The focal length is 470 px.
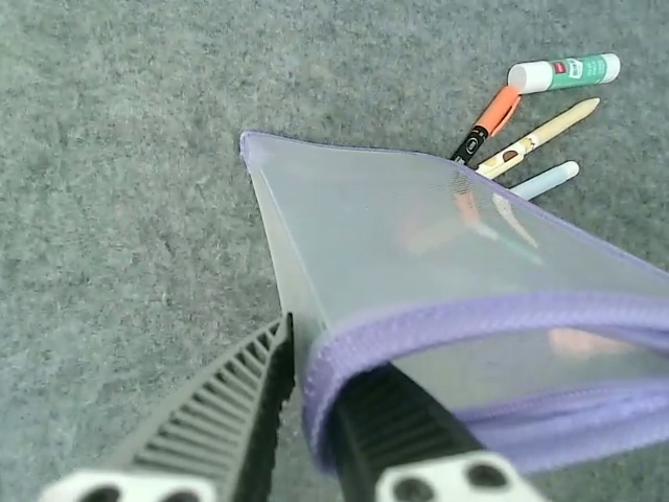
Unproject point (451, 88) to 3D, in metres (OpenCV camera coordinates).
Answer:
(0.080, -0.110, 0.320)

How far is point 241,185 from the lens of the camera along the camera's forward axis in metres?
0.276

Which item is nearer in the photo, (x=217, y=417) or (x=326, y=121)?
(x=217, y=417)

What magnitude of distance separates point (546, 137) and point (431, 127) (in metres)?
0.083

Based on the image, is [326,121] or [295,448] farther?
[326,121]

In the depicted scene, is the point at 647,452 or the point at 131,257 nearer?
the point at 131,257

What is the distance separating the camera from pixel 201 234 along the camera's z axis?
26.7 centimetres

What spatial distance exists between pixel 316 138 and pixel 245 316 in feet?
0.381

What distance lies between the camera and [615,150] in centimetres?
34.9

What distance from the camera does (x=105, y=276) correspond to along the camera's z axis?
0.828 ft

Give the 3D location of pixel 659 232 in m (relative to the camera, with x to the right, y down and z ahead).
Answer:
(0.242, -0.014, 0.350)

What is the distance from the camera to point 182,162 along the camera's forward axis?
0.269m

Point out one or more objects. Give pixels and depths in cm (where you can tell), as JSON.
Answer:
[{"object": "glue stick", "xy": [564, 71], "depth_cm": 32.1}, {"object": "light blue pen", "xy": [546, 181], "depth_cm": 32.0}, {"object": "beige pen", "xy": [538, 137], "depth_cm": 32.2}, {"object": "orange pen", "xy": [486, 124], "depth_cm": 31.2}, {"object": "translucent pouch", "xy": [418, 241]}]

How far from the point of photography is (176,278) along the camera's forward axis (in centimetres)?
26.1

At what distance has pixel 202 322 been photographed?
26.2cm

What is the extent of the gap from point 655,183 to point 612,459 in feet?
0.663

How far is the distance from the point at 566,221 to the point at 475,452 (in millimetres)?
286

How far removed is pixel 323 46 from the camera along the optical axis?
300 millimetres
